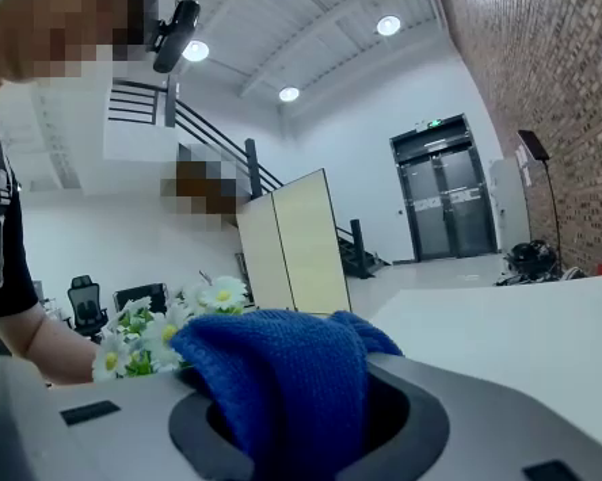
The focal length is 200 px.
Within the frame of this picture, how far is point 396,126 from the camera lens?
14.458ft

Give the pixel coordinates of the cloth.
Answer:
(282, 404)

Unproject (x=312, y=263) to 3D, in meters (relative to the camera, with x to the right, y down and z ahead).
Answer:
(0.147, 0.297, 2.618)

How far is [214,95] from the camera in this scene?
4659 millimetres

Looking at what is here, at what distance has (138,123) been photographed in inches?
89.44

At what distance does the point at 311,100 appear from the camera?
5784mm

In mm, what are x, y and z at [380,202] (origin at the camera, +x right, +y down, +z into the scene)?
(2015, -983, 4960)

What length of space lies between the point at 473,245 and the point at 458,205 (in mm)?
983

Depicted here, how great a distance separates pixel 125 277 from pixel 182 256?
3.665 ft

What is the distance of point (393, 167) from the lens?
4.619 m

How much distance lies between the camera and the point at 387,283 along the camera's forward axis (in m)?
3.474

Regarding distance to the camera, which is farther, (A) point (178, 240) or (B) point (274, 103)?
(B) point (274, 103)

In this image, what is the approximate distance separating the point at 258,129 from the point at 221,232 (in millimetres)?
3328

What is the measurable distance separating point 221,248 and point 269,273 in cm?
179.3

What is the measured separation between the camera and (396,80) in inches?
163.57

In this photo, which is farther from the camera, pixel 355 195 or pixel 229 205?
pixel 355 195

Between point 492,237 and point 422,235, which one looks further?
point 422,235

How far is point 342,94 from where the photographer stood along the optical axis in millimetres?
5136
